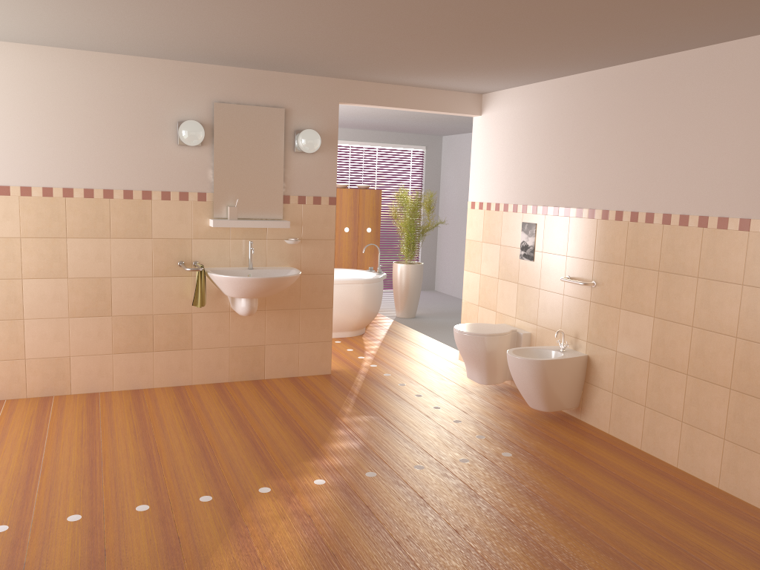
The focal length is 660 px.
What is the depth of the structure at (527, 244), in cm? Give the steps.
Edge pixels: (529, 222), (526, 260)
Physical span ≈ 27.9 cm
Span in pixels = √((529 - 526)² + (260 - 222)²) = 38 px
Depth = focal length · physical span / span in pixels = 660 · 27.9 / 38 = 484.6 cm
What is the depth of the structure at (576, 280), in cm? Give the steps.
Edge pixels: (560, 278), (596, 284)
Physical span ≈ 23.9 cm
Span in pixels = √((596 - 560)² + (284 - 278)²) = 36 px
Depth = focal length · physical span / span in pixels = 660 · 23.9 / 36 = 438.2 cm
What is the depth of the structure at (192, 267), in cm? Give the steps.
Edge pixels: (178, 263), (203, 269)
Physical span ≈ 18.0 cm
Span in pixels = √((203 - 178)² + (269 - 263)²) = 26 px
Depth = focal length · physical span / span in pixels = 660 · 18.0 / 26 = 456.9 cm
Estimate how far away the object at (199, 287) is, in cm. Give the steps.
Edge pixels: (200, 263), (198, 307)
Physical span ≈ 30.8 cm
Span in pixels = √((200 - 198)² + (307 - 263)²) = 44 px
Depth = focal length · physical span / span in pixels = 660 · 30.8 / 44 = 462.0 cm
